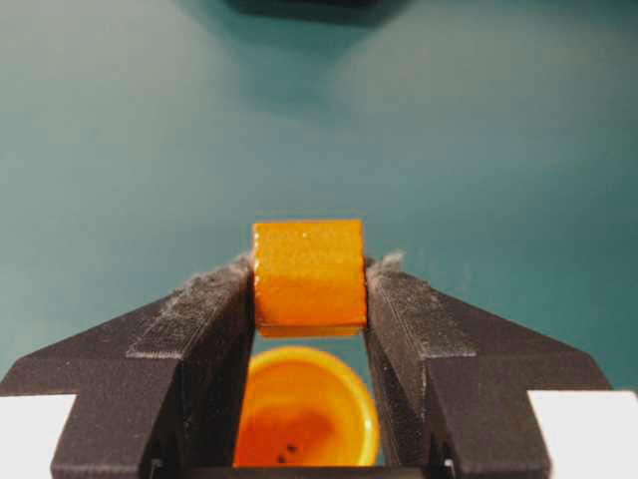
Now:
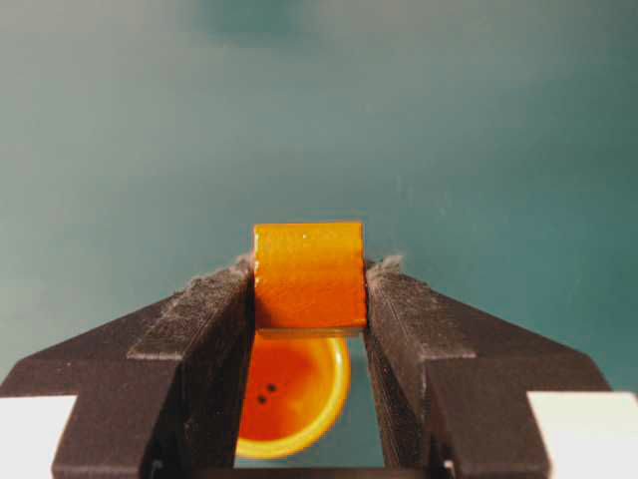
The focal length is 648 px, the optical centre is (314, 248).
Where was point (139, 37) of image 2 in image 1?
[181, 102]
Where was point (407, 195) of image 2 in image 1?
[428, 269]
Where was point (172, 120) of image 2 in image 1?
[209, 182]
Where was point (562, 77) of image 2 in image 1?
[576, 169]
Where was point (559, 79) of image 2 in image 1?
[574, 171]
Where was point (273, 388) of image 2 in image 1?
[293, 449]
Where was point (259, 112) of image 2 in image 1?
[291, 181]
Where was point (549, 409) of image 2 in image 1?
on the gripper
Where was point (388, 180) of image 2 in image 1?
[411, 254]
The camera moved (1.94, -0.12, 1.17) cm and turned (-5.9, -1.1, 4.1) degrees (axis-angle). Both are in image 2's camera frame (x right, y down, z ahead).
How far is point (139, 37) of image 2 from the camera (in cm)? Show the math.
In image 1: (181, 102)
Lens distortion: small
Corrected for the turn = (181, 102) rotated by (5.9, 1.1, -4.1) degrees = (178, 41)
Disparity in x = 178 - 139 = 39 px
Pixels from centre = 178 - 314 = -136 px
Depth = (focal length * move right - pixels from centre * move ahead) / disparity = (648 * 1.94 - (-136) * 1.17) / 39 = (1257.12 - (-159.12)) / 39 = 1416.24 / 39 = 36.3 cm
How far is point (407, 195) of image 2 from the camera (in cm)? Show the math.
In image 1: (428, 269)
Lens distortion: small
Corrected for the turn = (428, 269) rotated by (5.9, 1.1, -4.1) degrees = (440, 193)
Disparity in x = 440 - 407 = 33 px
Pixels from centre = 440 - 314 = 126 px
Depth = (focal length * move right - pixels from centre * move ahead) / disparity = (648 * 1.94 - 126 * 1.17) / 33 = (1257.12 - 147.42) / 33 = 1109.7 / 33 = 33.6 cm
